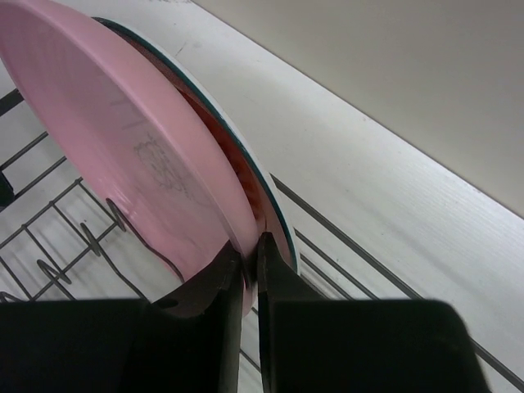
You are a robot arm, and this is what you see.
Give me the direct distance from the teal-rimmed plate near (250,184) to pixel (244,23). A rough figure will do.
approx. 315 millimetres
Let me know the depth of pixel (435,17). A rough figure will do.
approx. 218 millimetres
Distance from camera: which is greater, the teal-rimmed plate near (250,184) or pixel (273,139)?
pixel (273,139)
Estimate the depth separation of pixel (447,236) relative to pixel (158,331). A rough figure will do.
approx. 264 millimetres
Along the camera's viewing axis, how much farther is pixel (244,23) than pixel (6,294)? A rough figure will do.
approx. 85 millimetres
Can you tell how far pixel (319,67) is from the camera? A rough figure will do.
approx. 346 millimetres
